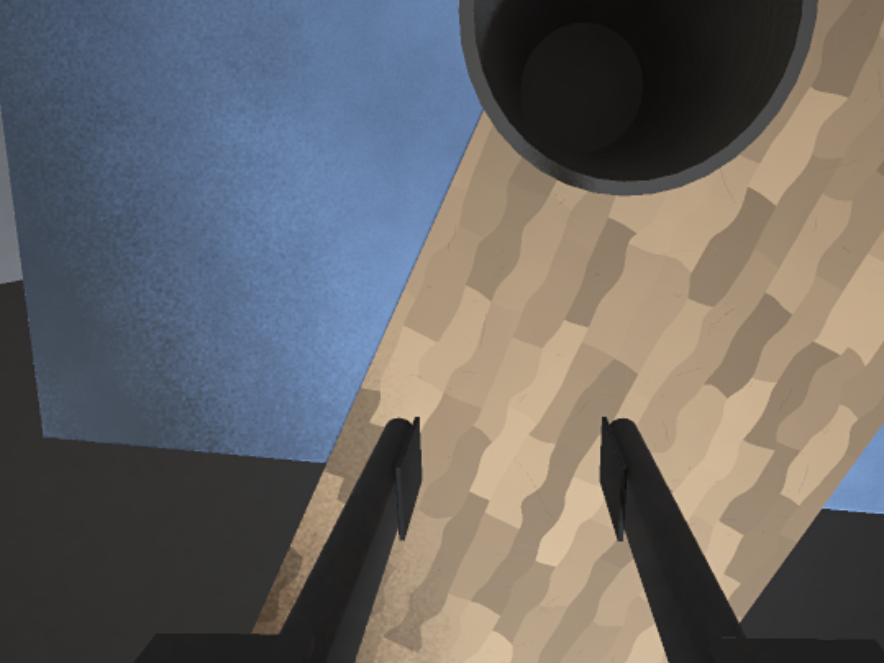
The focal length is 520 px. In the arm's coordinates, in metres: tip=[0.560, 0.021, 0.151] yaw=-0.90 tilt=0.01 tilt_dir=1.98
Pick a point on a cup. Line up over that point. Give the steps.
Cup: pixel (637, 40)
Spot straight below the gripper: (511, 316)
Error right in the picture ≈ 0.043 m
Error up in the picture ≈ 0.100 m
Picture right, in the arm's axes = (cos(yaw), sin(yaw)) = (cos(-0.90), sin(-0.90)) = (0.622, -0.783)
Picture up, in the arm's axes = (-sin(yaw), cos(yaw)) = (0.783, 0.622)
Move = error right * picture right + error up * picture up = 0.043 * (0.622, -0.783) + 0.100 * (0.783, 0.622) = (0.105, 0.029) m
Goal = tip + move = (0.560, 0.021) + (0.105, 0.029) = (0.665, 0.050) m
Length of the move = sqrt(0.105^2 + 0.029^2) = 0.109 m
Lined up already (within 0.02 m)? 0.109 >= 0.02, so no
